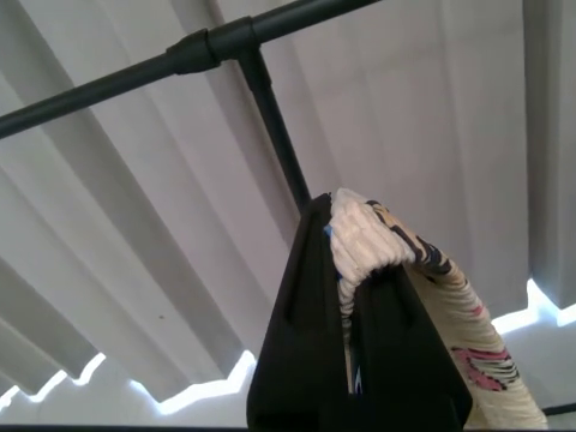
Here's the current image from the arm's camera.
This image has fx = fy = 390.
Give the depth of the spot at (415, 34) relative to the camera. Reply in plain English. The range from the camera to the spot at (415, 34) is 70.7 cm.
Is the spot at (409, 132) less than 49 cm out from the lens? no
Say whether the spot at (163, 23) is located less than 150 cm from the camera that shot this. yes
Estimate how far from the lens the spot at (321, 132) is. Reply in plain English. The camera sees the spot at (321, 132) at a depth of 83.2 cm.
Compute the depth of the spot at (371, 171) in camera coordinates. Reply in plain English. The distance between the camera and the spot at (371, 171) comes out to 88.2 cm.
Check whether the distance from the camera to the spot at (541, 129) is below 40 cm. no
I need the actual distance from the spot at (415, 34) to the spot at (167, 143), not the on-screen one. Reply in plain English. The spot at (167, 143) lies at a distance from the spot at (415, 34) of about 53.5 cm.
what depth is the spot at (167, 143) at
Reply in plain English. The spot at (167, 143) has a depth from the camera of 83.6 cm.
